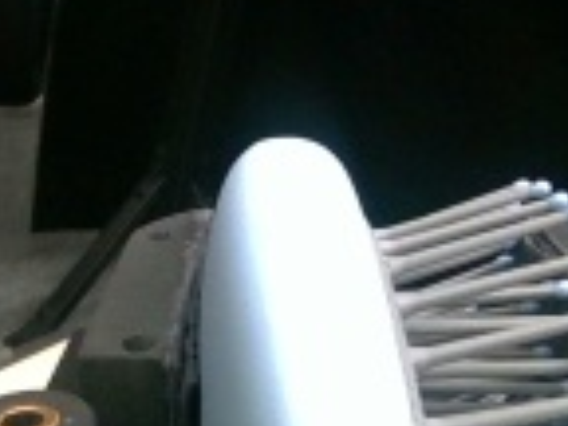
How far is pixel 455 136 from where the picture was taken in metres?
1.379

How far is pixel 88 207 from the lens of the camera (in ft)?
5.705

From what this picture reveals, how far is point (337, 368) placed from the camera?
0.074 m

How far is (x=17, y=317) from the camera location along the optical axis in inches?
66.01

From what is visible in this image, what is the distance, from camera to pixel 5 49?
234.7 centimetres

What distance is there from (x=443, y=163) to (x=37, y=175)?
795 millimetres

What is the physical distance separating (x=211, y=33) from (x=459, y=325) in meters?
1.467

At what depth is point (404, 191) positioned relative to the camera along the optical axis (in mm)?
1453

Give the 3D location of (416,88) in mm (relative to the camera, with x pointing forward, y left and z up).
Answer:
(1400, -216, 202)

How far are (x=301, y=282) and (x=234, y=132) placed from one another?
5.185 feet

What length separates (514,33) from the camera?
1285 millimetres

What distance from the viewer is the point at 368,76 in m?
1.446

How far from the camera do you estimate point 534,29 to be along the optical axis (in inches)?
49.93

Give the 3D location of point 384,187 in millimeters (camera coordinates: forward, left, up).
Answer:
(1476, -174, 43)

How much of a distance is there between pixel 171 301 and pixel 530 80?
4.185 feet

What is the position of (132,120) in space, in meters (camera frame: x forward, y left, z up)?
(1.649, 0.290, 0.177)
